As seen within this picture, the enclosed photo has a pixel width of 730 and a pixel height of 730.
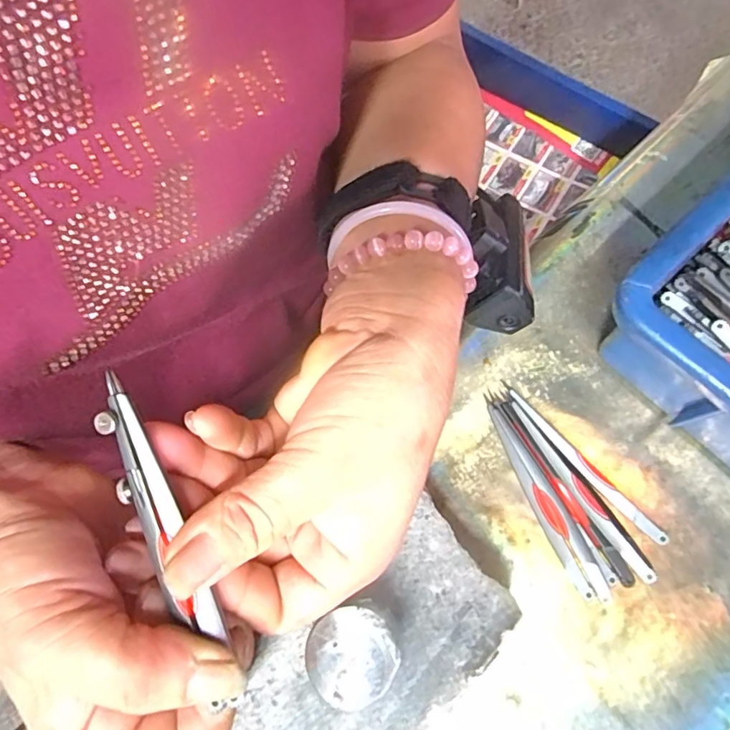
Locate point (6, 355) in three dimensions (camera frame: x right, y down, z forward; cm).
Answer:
(-12.2, -0.3, 17.5)

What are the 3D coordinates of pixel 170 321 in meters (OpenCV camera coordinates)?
(-0.086, -0.019, 0.228)

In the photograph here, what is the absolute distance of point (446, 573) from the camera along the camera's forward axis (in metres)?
0.220

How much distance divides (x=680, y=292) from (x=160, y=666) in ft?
0.875

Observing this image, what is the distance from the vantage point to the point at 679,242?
8.87 inches

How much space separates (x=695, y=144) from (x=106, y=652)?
1.310 ft

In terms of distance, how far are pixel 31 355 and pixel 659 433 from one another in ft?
0.952

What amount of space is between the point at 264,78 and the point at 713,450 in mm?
277

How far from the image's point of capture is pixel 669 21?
1.095 m

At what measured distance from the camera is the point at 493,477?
0.269m

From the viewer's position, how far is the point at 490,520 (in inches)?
10.28

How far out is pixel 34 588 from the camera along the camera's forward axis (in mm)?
149

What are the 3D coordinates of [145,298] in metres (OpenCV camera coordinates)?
(-0.090, -0.027, 0.213)

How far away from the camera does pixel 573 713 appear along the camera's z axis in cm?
23.5

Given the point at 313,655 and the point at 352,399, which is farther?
the point at 313,655

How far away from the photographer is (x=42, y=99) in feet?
0.509

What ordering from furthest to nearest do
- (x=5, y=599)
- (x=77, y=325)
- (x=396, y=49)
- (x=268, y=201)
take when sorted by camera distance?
(x=396, y=49), (x=268, y=201), (x=77, y=325), (x=5, y=599)

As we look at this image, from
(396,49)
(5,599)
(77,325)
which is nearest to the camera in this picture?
(5,599)

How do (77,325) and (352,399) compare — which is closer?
(352,399)

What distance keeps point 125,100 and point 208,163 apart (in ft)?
0.107

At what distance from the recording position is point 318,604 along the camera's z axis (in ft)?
0.568

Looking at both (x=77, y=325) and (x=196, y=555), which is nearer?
(x=196, y=555)

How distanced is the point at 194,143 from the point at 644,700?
0.986ft
